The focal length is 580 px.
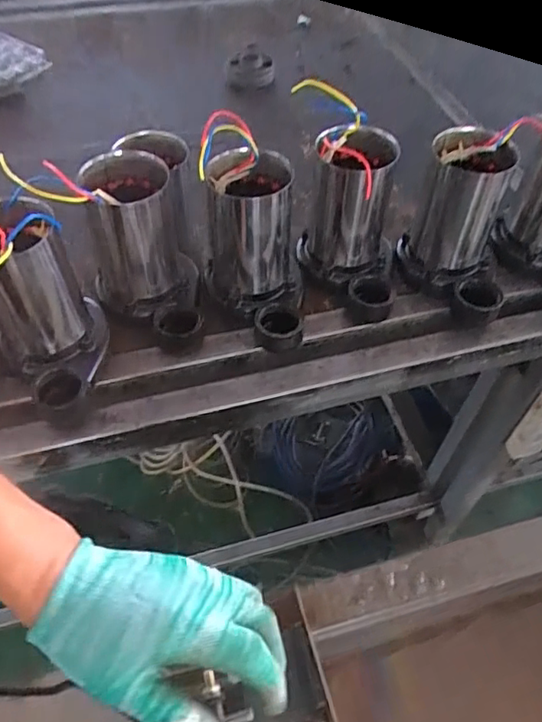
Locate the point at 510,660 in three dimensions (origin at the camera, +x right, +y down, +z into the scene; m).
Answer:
(0.256, 0.320, 0.615)

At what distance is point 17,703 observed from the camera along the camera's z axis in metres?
1.137

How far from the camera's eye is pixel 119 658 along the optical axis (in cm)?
32.1

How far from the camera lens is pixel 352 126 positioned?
1.969 ft

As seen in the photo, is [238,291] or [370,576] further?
[238,291]

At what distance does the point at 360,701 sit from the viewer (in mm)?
578

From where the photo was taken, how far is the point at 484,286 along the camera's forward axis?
25.87 inches

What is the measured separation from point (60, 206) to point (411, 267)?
41.6 centimetres

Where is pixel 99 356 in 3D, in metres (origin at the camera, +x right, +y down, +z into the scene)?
(-0.183, -0.005, 0.616)

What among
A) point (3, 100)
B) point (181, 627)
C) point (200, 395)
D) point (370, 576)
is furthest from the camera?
point (3, 100)

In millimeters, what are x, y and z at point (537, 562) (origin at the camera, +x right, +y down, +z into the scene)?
(245, 186, 530)

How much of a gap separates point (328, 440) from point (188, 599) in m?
1.002

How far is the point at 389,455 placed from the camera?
1294 mm

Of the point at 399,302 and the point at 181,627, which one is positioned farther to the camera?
the point at 399,302

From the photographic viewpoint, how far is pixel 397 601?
510 mm

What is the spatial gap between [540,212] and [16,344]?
624 millimetres

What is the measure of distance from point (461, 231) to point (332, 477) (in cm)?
76.8

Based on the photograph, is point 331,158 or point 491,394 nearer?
point 331,158

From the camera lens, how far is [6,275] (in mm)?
519

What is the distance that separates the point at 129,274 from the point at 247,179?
19.6 cm

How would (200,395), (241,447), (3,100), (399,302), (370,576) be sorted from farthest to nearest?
(241,447) → (3,100) → (399,302) → (200,395) → (370,576)

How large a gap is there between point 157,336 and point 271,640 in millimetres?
381

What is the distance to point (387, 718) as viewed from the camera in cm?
57.3
